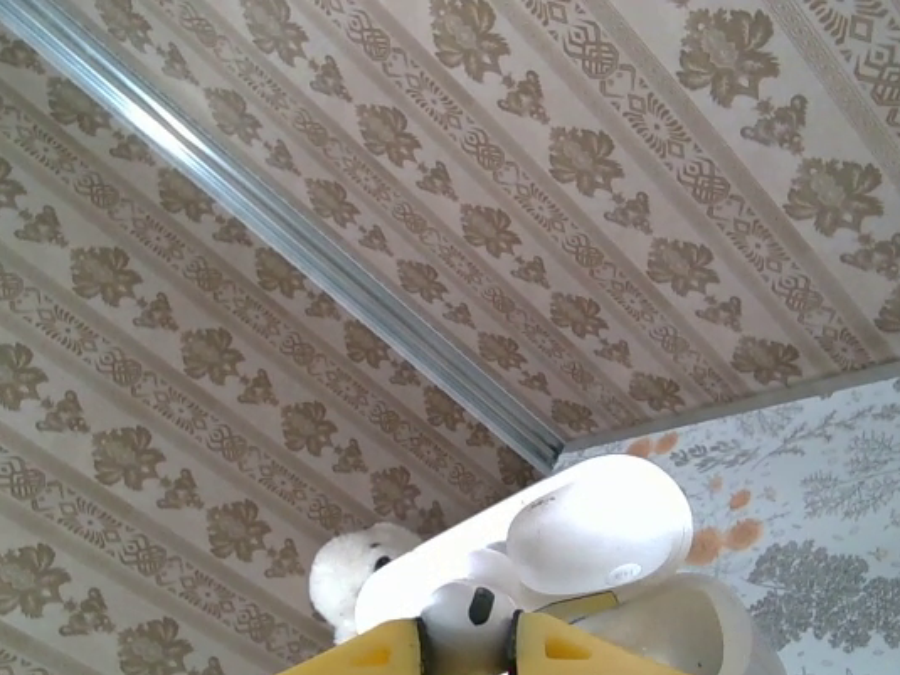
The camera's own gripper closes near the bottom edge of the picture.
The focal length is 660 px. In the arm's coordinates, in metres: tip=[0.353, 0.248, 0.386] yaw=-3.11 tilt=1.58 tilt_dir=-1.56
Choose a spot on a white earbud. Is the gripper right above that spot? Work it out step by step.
White earbud: at (466, 628)
Going straight down, the gripper lands at: (467, 653)
Offset right in the image ≈ 0.005 m
Offset up in the image ≈ -0.003 m
Image right, in the arm's axes = (cos(yaw), sin(yaw)) = (cos(-3.11), sin(-3.11)) = (-1.000, -0.032)
Image up, in the arm's axes = (-sin(yaw), cos(yaw)) = (0.032, -1.000)
Move = offset right · image right + offset up · image up = 0.005 · (-1.000, -0.032) + (-0.003) · (0.032, -1.000) = (-0.005, 0.003) m
Goal = tip + move = (0.353, 0.248) + (-0.005, 0.003) = (0.348, 0.251) m
Length of the move = √((-0.005)² + 0.003²) = 0.006 m
Lined up (within 0.02 m)? 0.006 < 0.02, so yes
